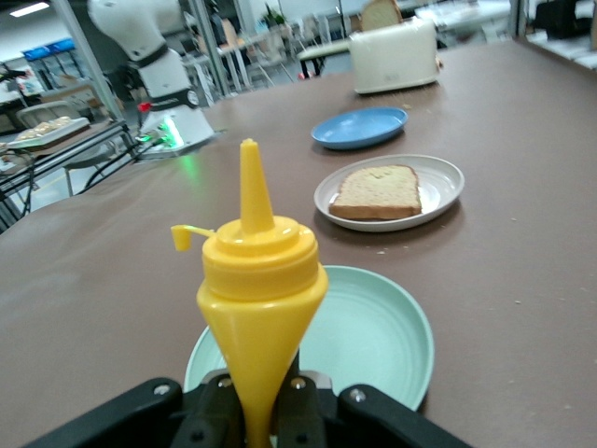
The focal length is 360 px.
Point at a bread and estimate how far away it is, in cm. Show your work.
Pixel: (374, 191)
Edges: (339, 192), (418, 192)
Apparent size = 418 - 339 = 79 px
Physical size ~ 10.4 cm
Distance = focal length * physical size / apparent size = 360 * 10.4 / 79 = 47.4 cm
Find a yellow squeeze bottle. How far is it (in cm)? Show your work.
Pixel: (262, 291)
Edges: (203, 313), (324, 269)
Apparent size = sqrt((324 - 203)**2 + (313 - 269)**2) = 129 px
Physical size ~ 4.0 cm
Distance = focal length * physical size / apparent size = 360 * 4.0 / 129 = 11.2 cm
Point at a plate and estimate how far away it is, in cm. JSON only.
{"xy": [367, 336], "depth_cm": 30.7}
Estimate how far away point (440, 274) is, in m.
0.359
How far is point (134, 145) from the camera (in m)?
0.996
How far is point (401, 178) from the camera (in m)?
0.506
